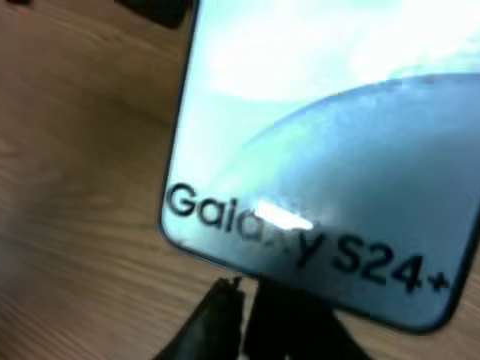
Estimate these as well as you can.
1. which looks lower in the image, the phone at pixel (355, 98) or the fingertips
the fingertips
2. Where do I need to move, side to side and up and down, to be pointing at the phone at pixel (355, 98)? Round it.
2 cm right; 6 cm up
